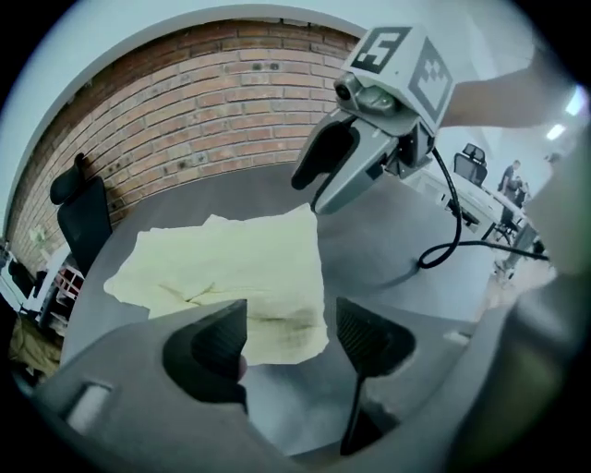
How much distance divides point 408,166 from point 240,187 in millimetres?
458

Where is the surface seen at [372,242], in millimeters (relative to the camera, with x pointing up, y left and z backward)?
(-19, -148, -247)

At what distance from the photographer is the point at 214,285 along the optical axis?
0.611 feet

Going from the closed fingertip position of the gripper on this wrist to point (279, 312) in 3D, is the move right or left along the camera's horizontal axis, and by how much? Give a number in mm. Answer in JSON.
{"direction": "left", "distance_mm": 28}

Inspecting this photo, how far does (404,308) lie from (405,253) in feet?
0.371

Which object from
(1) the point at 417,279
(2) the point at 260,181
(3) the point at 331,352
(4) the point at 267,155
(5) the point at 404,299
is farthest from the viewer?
(4) the point at 267,155

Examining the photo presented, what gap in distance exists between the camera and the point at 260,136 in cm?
53.8

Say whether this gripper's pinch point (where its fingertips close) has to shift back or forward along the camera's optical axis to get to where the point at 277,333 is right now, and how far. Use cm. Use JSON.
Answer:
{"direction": "forward", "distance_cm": 3.3}

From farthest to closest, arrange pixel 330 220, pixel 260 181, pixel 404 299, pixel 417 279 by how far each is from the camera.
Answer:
pixel 260 181 > pixel 330 220 > pixel 417 279 > pixel 404 299

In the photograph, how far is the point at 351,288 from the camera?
0.594ft

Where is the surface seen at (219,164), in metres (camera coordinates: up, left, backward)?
(0.311, 0.346, -0.555)

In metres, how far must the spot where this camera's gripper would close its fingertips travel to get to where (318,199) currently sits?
0.097

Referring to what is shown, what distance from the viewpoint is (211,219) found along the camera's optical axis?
30.5cm

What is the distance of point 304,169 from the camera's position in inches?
6.36

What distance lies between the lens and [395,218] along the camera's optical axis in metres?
0.304

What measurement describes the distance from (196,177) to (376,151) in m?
0.722

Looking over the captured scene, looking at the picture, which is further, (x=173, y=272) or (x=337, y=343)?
(x=173, y=272)

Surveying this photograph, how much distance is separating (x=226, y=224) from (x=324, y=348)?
0.279 meters

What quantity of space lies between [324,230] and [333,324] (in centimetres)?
17.2

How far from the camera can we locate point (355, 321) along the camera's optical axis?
6.4 cm

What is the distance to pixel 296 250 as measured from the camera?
0.747 feet

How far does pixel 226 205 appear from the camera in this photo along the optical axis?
0.364 m

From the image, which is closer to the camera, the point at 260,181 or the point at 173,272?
the point at 173,272

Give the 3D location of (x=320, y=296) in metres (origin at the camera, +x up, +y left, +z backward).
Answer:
(-0.085, -0.034, -0.175)

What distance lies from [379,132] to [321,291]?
7.51 inches

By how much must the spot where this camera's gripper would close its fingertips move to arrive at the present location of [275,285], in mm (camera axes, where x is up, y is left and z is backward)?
(-20, 35, -77)

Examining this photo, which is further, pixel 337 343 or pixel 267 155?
pixel 267 155
